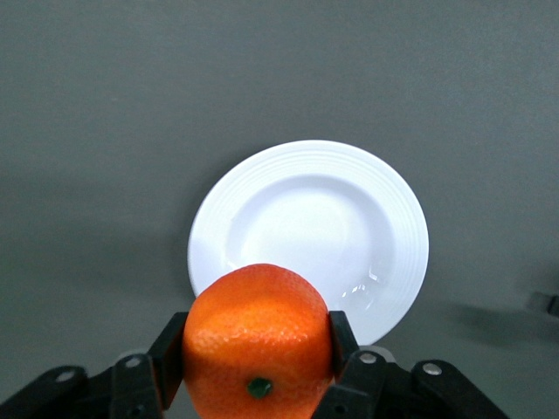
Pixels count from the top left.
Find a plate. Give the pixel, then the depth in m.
(398, 218), 0.299 metres
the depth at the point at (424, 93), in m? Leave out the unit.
0.305
